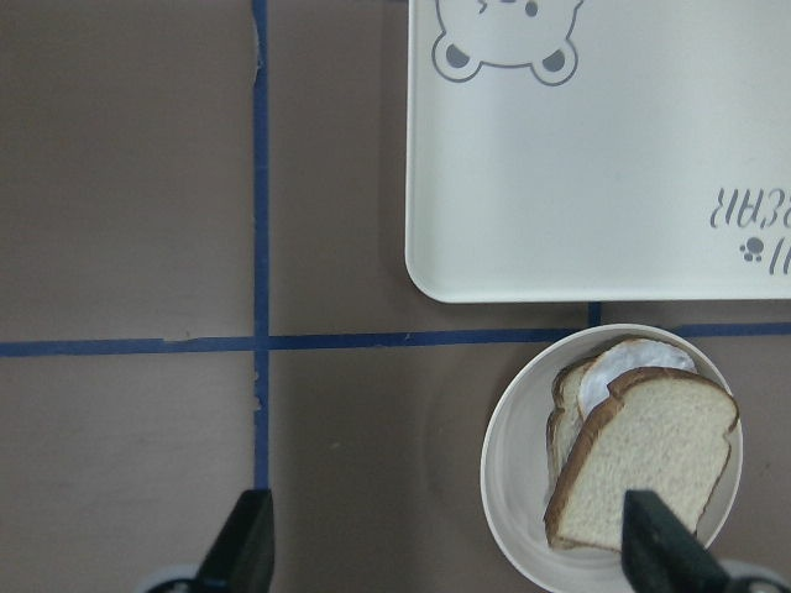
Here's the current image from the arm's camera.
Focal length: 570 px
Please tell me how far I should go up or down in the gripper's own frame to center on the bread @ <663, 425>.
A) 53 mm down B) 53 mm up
A

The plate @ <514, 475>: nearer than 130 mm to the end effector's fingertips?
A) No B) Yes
A

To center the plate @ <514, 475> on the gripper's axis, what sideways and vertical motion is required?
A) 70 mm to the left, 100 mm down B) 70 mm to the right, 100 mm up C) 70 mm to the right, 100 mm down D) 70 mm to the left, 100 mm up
C

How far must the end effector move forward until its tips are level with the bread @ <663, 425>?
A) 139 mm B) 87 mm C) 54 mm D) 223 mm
D

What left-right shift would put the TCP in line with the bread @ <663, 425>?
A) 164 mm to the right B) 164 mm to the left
A

